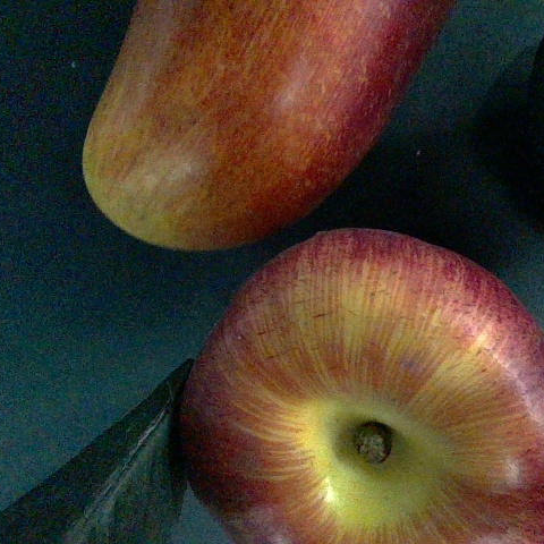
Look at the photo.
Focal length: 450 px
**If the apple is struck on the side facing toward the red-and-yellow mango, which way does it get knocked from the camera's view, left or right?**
right

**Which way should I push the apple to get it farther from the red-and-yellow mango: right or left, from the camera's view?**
right

